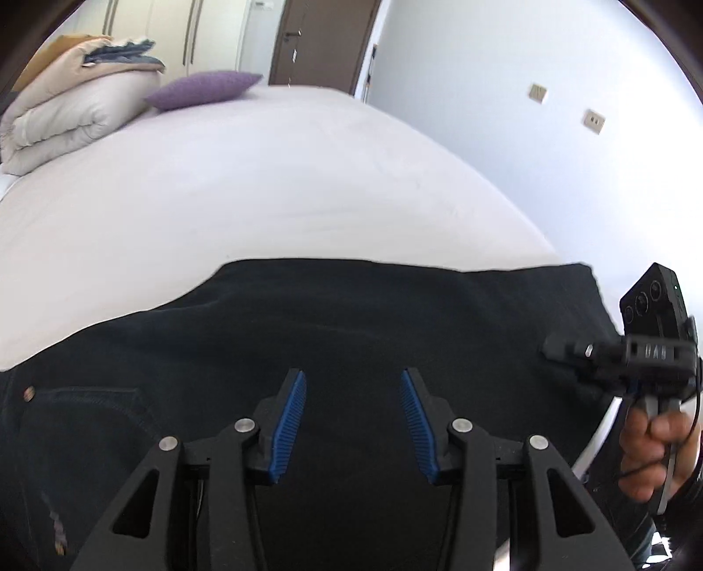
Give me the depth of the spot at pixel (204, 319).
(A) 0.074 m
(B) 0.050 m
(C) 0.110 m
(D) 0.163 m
D
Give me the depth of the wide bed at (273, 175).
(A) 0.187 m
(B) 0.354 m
B
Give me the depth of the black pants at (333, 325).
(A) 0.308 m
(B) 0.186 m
B
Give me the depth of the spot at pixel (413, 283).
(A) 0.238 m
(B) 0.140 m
A
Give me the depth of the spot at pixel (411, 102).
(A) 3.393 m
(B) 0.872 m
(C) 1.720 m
C
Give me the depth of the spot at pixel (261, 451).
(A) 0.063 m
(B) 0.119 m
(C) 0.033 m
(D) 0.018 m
A
